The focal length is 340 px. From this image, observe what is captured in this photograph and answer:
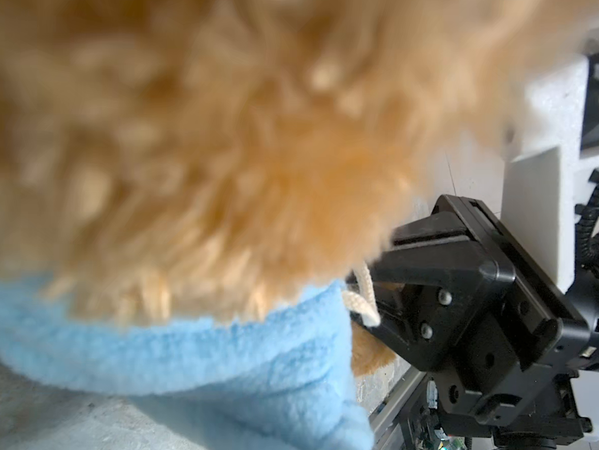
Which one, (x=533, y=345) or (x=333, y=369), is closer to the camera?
(x=333, y=369)

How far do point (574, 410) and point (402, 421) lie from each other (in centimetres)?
16.6

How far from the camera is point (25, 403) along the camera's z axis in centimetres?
11.7

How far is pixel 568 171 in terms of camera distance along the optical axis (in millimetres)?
122

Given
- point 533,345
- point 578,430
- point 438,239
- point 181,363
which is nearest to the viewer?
point 181,363

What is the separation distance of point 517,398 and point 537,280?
0.05 m

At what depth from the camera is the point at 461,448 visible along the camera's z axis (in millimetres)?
423

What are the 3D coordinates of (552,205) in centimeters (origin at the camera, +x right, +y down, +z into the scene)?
(9.8, -0.7, 12.9)

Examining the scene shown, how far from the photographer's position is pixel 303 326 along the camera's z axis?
0.07m

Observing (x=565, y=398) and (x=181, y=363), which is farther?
(x=565, y=398)

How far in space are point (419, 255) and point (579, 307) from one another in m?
0.08

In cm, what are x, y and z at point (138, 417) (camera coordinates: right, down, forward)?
(-7.0, 7.9, 14.4)

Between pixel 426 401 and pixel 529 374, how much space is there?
0.30m

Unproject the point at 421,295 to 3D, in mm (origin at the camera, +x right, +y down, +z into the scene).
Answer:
(61, 34, 166)

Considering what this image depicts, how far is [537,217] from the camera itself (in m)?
0.14

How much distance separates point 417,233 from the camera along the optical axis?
16.8 centimetres

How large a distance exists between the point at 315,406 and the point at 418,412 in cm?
35.5

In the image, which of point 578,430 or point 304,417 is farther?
point 578,430

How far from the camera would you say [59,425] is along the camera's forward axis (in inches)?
4.83

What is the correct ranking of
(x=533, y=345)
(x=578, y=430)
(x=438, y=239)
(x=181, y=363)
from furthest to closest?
(x=578, y=430)
(x=438, y=239)
(x=533, y=345)
(x=181, y=363)

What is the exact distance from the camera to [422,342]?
0.16m

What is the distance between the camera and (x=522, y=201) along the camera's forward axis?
15.1 cm
